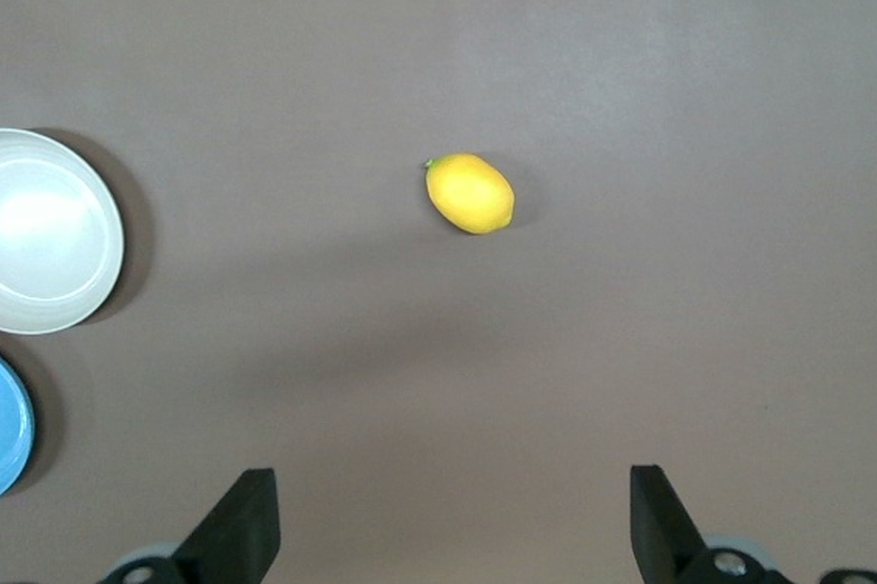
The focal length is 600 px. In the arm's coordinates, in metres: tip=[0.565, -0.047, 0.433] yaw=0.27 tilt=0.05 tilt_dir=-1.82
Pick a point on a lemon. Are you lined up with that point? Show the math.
Lemon: at (471, 192)
Spot straight below the gripper: (489, 248)
Error right in the image ≈ -0.014 m
Error up in the image ≈ 0.058 m
Image right, in the arm's axes = (cos(yaw), sin(yaw)) = (cos(0.27), sin(0.27)) = (0.964, 0.267)
Image up, in the arm's axes = (-sin(yaw), cos(yaw)) = (-0.267, 0.964)
Move = error right × image right + error up × image up = -0.014 × (0.964, 0.267) + 0.058 × (-0.267, 0.964) = (-0.029, 0.052) m
Target = tip + move = (0.565, -0.047) + (-0.029, 0.052) = (0.536, 0.005) m
Length of the move = √((-0.029)² + 0.052²) = 0.060 m
Lined up (within 0.02 m)? 0.060 ≥ 0.02, so no
